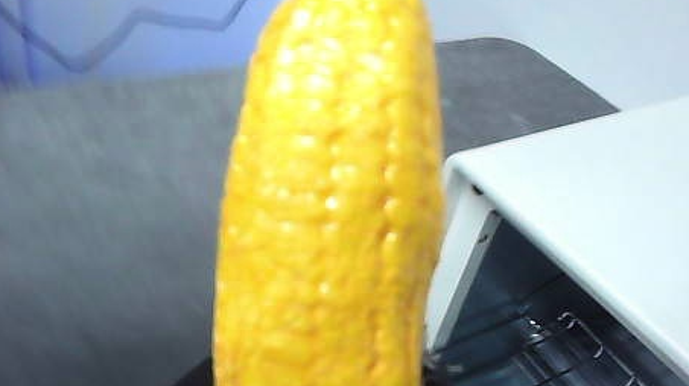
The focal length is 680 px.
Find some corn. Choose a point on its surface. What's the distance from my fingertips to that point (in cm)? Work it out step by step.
Where the fingertips would meet: at (312, 374), depth ≈ 13.4 cm
Corn: at (329, 289), depth ≈ 9.1 cm
Ahead = object depth - fingertip depth = 9.1 - 13.4 = -4.3 cm
Right of the fingertips ≈ 0.2 cm
Down from the fingertips ≈ -2.0 cm
Total distance = sqrt(ahead^2 + right^2 + down^2) = sqrt((-4.3)^2 + 0.2^2 + (-2.0)^2) = 4.7 cm
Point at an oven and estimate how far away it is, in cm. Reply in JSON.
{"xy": [665, 246], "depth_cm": 29.5}
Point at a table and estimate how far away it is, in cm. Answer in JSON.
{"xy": [44, 277], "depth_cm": 49.4}
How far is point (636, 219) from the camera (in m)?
0.307
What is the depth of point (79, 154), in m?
0.605
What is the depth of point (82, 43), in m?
1.093
